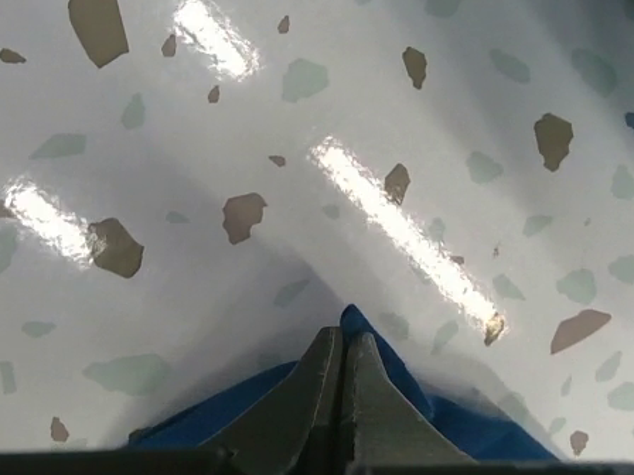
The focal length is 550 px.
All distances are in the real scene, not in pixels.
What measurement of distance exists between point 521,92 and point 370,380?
12.2cm

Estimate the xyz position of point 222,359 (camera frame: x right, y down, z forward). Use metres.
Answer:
(-0.030, 0.040, 0.183)

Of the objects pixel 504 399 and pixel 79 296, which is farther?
pixel 504 399

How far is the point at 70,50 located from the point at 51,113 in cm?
1.8

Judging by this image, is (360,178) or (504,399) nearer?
(360,178)

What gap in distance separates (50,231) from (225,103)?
0.06m

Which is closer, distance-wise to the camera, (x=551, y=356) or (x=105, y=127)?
(x=105, y=127)

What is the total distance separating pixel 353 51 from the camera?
0.555 feet

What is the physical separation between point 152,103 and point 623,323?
0.19 metres

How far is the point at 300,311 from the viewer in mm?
184

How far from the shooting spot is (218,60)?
0.17 meters

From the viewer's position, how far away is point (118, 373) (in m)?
0.18

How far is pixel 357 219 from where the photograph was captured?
0.18m

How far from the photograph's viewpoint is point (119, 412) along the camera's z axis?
0.18 meters

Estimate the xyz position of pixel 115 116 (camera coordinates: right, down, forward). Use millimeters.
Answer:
(-57, -34, 164)

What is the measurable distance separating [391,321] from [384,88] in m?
0.08

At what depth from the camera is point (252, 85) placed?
0.17 metres

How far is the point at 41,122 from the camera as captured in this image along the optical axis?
16.2cm

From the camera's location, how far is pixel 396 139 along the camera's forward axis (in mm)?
176

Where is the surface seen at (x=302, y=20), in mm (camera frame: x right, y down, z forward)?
(-4, -64, 165)

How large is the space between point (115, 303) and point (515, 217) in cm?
13.4
